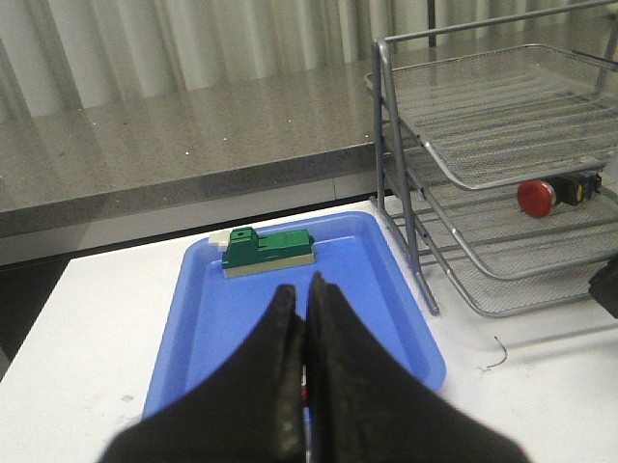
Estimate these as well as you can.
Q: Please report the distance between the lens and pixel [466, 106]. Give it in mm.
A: 603 millimeters
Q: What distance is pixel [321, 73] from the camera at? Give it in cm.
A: 119.9 centimeters
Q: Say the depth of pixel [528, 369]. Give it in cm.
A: 41.9 centimeters
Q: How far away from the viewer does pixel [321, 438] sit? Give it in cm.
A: 8.4 centimeters
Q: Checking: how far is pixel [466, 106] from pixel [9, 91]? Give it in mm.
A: 1158 millimeters
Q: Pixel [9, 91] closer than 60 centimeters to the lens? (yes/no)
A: no
